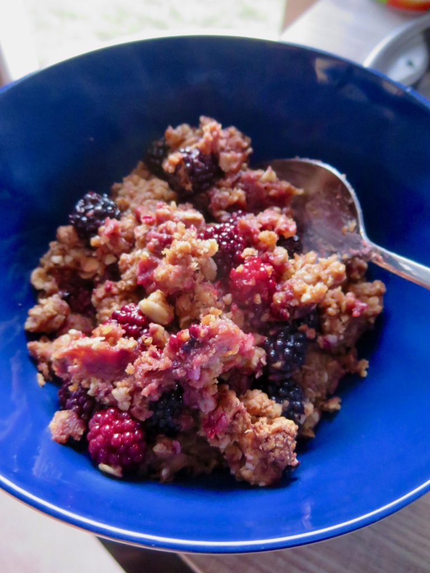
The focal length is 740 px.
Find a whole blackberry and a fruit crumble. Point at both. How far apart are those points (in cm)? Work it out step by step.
Whole blackberry: at (116, 440), depth ≈ 22.2 cm
Fruit crumble: at (194, 317), depth ≈ 24.0 cm
Difference across the image ≈ 4.3 cm
Depth difference = 24.0 - 22.2 = 1.8 cm
Straight-line distance = √(difference across the image² + depth difference²) = √(4.3² + 1.8²) = 4.7 cm
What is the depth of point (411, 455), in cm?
21.4
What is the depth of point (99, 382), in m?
0.23
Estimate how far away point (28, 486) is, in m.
0.20
